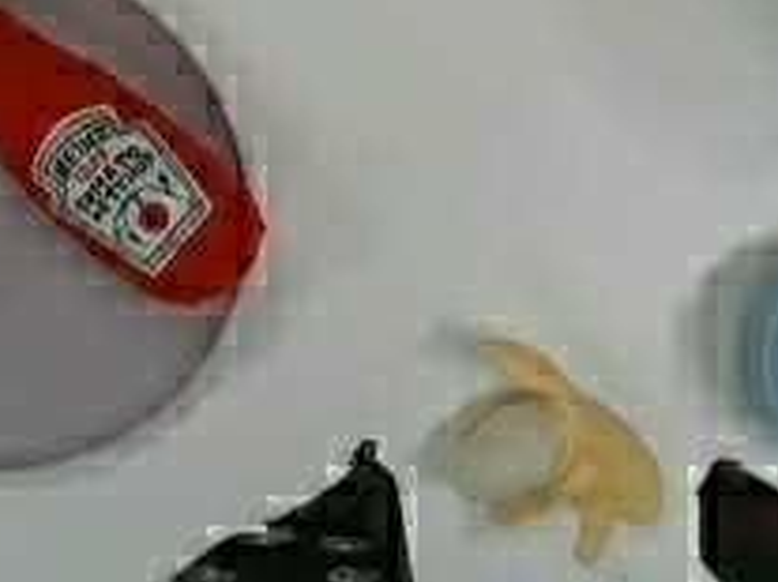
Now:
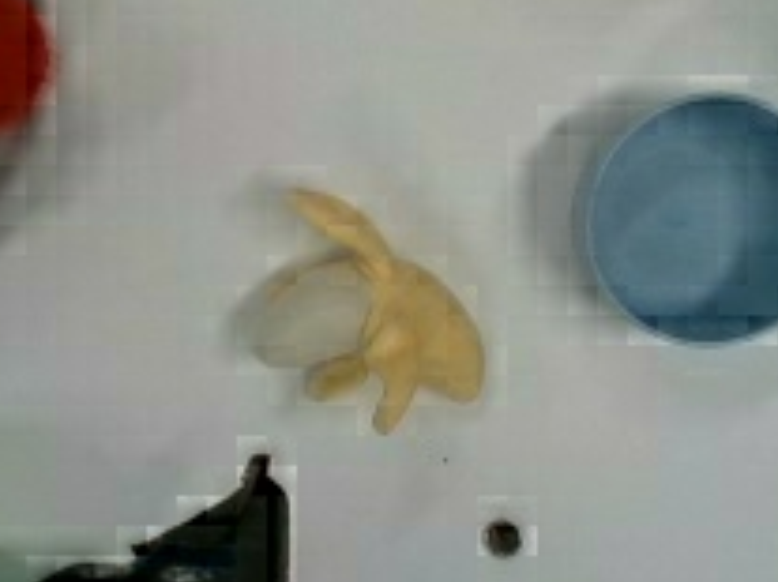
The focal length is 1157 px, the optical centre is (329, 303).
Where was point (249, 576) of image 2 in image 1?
on the gripper
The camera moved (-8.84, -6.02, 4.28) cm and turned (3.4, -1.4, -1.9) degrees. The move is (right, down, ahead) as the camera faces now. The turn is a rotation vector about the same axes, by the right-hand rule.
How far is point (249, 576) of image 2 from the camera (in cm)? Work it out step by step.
Match in image 1: it moves with the camera, so can't triangulate
Depth ≈ 12.4 cm
